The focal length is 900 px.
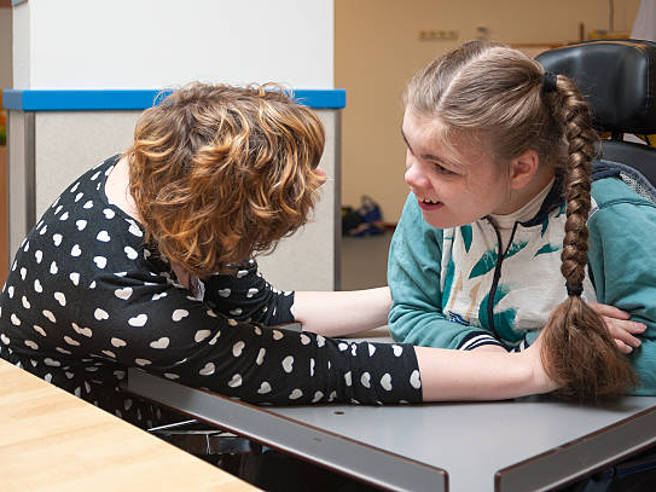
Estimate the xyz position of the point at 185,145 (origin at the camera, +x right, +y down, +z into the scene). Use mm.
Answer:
(-167, -118, 1061)

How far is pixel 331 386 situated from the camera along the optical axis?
1103 mm

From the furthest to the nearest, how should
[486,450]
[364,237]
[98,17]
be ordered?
1. [364,237]
2. [98,17]
3. [486,450]

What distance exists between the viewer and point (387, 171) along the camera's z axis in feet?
22.8

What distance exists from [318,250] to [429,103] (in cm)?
143

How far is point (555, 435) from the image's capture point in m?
0.96

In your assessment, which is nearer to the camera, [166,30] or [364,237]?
[166,30]

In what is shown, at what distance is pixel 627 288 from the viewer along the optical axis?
1.14 meters

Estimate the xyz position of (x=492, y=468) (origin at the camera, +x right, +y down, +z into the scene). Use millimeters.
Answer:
(158, 214, 865)

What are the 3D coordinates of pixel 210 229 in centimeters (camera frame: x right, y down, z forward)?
(-14, -2, 106)

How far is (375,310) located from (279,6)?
1.27 metres

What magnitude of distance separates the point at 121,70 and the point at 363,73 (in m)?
4.72

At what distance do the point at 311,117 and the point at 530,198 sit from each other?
0.33 metres

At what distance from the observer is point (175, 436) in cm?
113

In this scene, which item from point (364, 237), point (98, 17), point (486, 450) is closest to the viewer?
point (486, 450)

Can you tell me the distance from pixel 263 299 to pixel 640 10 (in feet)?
11.7

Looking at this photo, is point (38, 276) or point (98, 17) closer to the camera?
point (38, 276)

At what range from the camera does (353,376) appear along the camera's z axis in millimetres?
1107

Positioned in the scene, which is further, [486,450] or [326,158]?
[326,158]

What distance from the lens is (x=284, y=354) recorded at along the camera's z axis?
1.11 metres

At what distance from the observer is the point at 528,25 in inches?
251

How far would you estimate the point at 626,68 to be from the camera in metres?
1.43

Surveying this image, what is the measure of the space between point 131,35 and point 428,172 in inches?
55.4
